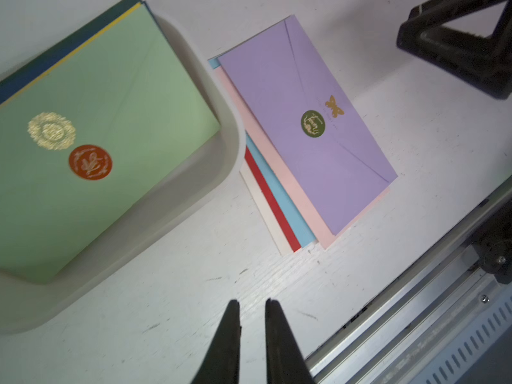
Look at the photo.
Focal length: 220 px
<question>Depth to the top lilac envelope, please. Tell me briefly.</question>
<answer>Its depth is about 25.4 centimetres.</answer>
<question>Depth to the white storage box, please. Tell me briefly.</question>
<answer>Its depth is about 17.2 centimetres.</answer>
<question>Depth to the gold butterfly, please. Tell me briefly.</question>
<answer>Its depth is about 25.9 centimetres.</answer>
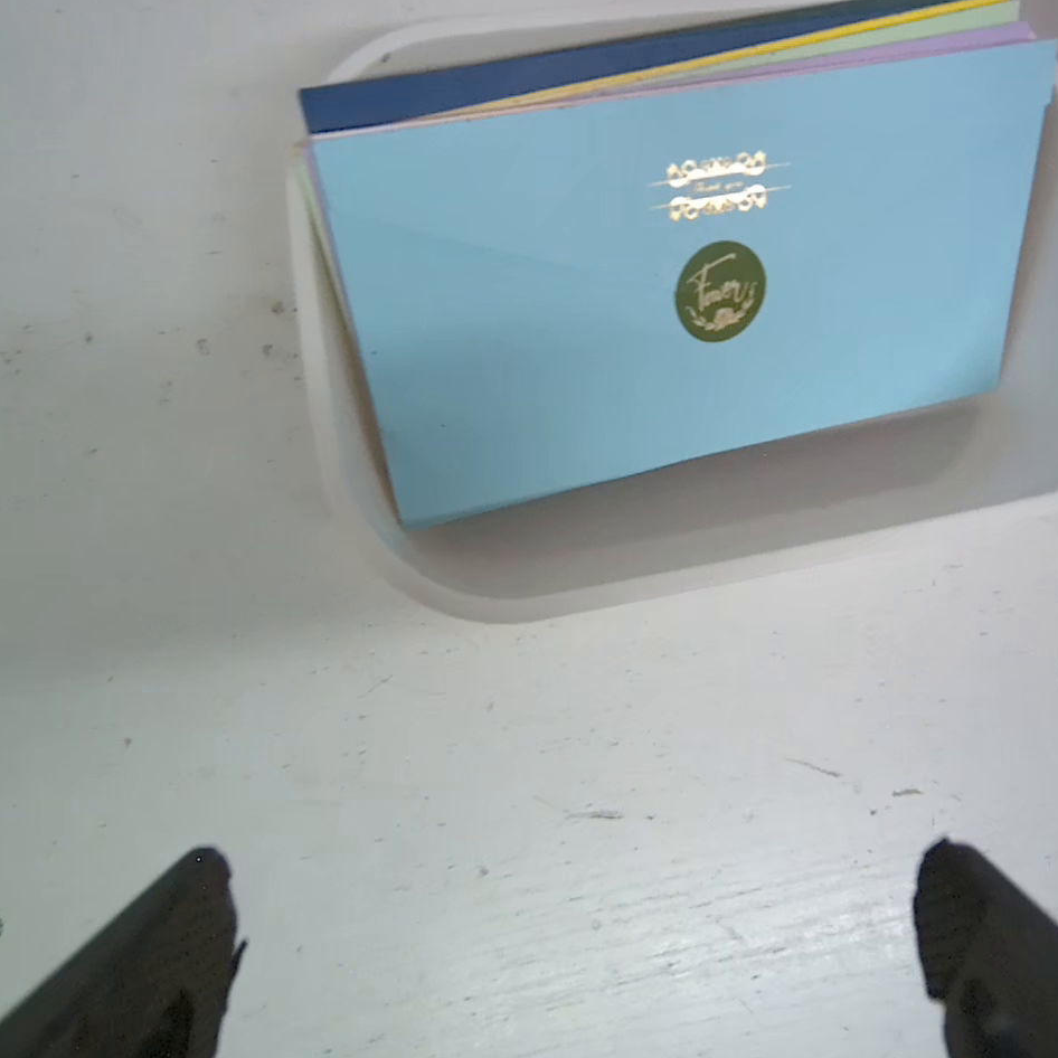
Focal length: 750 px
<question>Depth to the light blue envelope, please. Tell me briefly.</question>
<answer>Its depth is about 22.1 centimetres.</answer>
